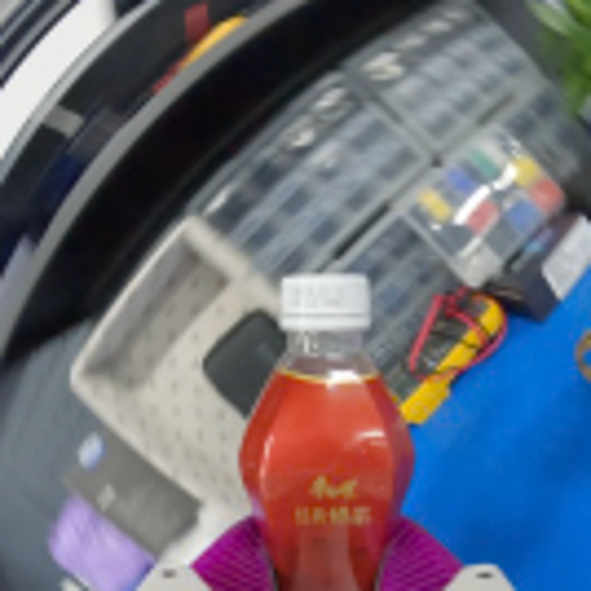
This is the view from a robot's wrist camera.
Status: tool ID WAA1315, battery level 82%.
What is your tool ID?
My tool ID is WAA1315.
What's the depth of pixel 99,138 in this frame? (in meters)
Roughly 0.506 meters from the viewpoint.
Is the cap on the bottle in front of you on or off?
On, closed
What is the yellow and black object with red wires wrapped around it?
It looks like a multimeter with its test leads.
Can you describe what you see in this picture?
I see a bottle of reddish drink between my purple gripper fingers, with a pale perforated basket, clear storage drawers, and a yellow and black device with red wires on a blue surface behind it.
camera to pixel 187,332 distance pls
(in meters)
Around 0.483 meters.
